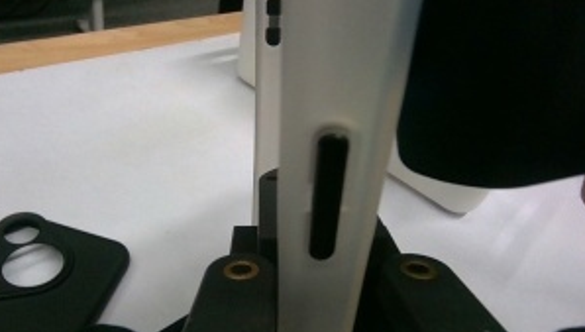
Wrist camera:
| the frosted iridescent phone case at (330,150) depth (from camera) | 0.057 m. |
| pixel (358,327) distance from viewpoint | 0.083 m. |
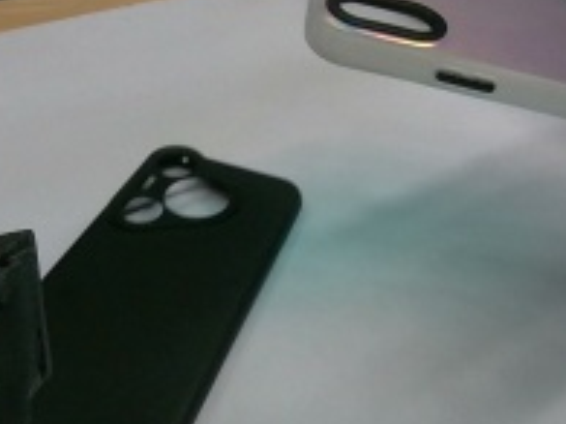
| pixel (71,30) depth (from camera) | 0.413 m. |
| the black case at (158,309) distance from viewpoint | 0.229 m. |
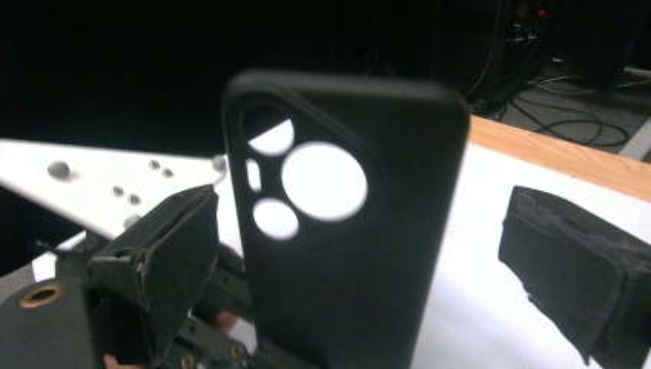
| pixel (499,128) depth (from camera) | 0.489 m. |
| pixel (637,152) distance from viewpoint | 1.212 m. |
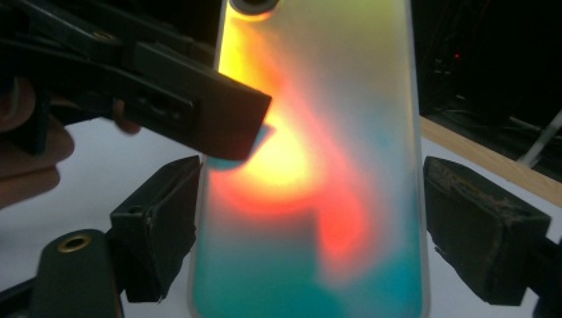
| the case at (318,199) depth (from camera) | 0.083 m. |
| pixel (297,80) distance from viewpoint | 0.094 m. |
